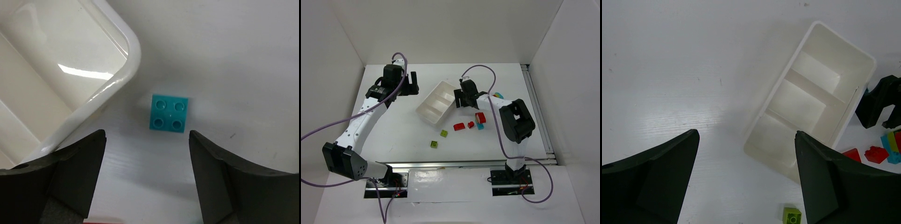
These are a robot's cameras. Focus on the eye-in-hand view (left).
[INFO] the cyan brick at column 170, row 113 measured width: 0.031 metres
